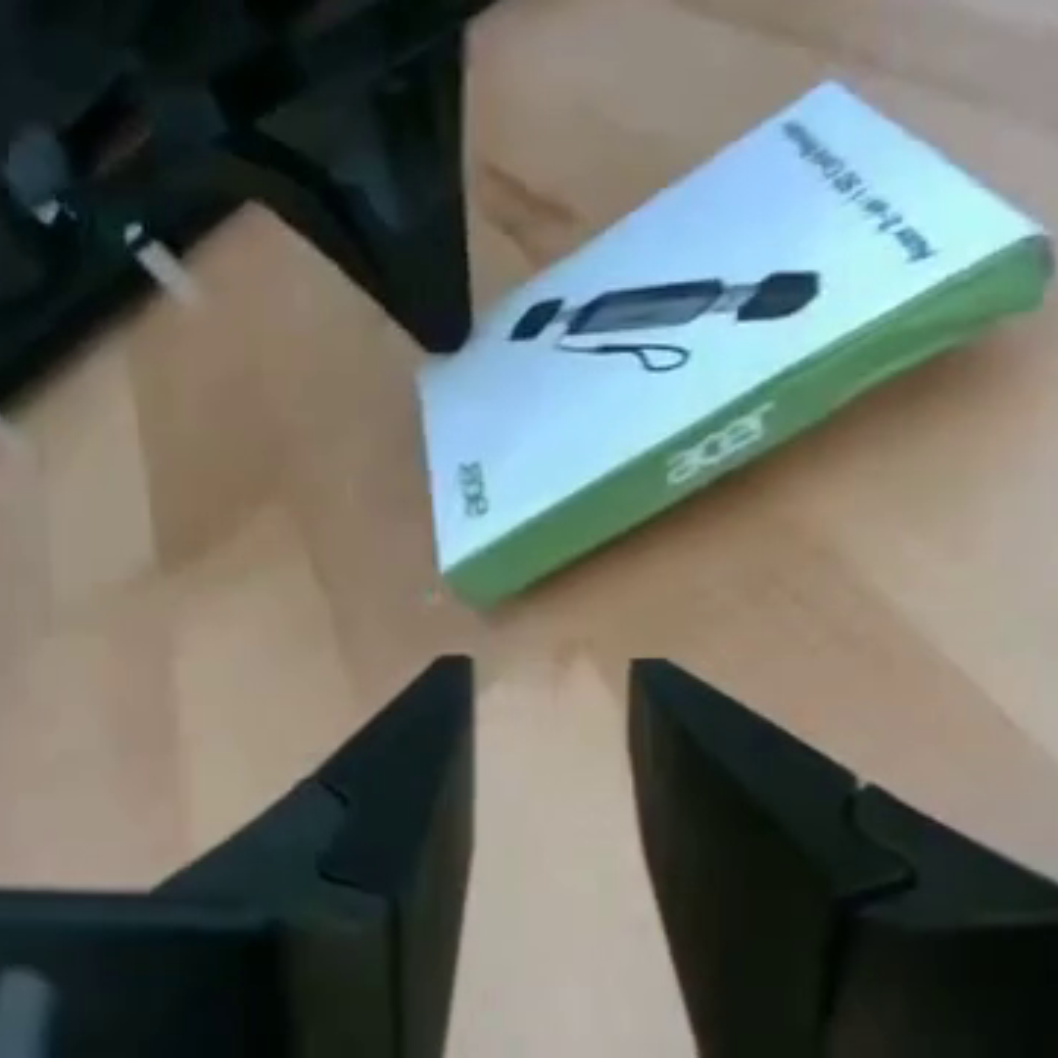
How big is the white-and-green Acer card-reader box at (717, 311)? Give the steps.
Actual span ≈ 12.2 cm
Endpoints: (428, 472), (968, 173)
Span in the image = √((968 − 428)² + (472 − 173)²) = 617 px
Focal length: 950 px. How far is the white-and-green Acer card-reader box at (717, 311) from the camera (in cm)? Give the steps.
Depth = focal length × actual span / span in the image = 950 × 12.2 / 617 = 18.8 cm
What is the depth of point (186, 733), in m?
0.233
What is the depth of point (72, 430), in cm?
37.5
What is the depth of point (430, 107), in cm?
22.2
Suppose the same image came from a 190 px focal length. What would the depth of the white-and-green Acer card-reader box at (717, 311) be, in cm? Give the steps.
Depth = focal length × actual span / span in the image = 190 × 12.2 / 617 = 3.8 cm
